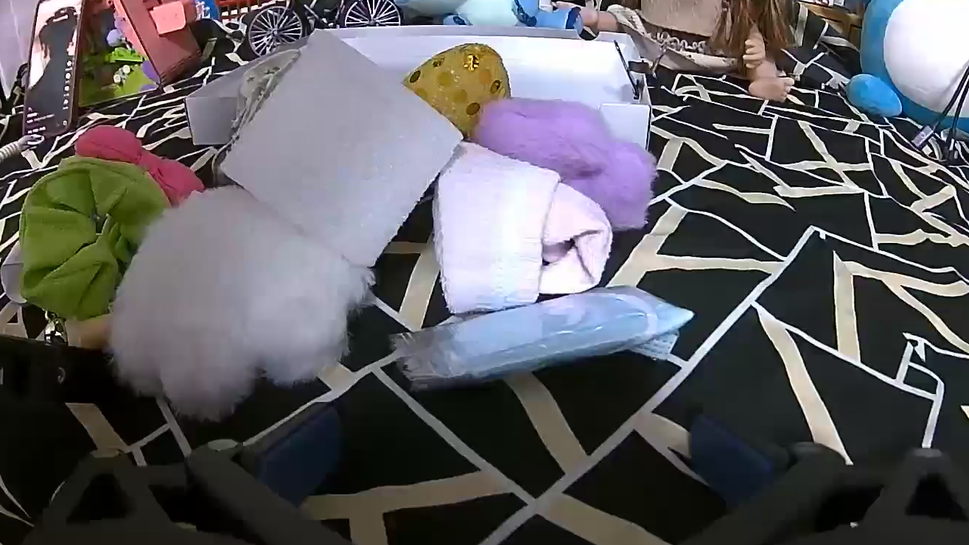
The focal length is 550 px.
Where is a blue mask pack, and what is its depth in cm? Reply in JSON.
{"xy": [540, 332], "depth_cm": 16.0}
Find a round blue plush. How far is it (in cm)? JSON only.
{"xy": [946, 50], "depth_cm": 36.6}
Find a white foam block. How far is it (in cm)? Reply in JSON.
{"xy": [341, 159], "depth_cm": 16.5}
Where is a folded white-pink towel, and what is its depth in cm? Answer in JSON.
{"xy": [520, 231], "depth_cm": 17.0}
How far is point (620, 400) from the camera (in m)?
0.17
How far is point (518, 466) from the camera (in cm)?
14.4
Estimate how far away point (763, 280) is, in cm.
21.7
